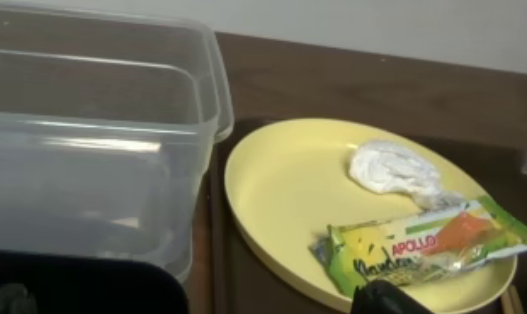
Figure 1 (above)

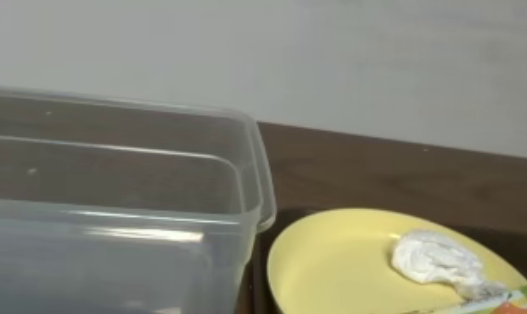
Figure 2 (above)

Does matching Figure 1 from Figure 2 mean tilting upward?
no
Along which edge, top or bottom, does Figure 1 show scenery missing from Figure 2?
bottom
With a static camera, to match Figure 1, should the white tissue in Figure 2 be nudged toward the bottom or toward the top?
toward the top
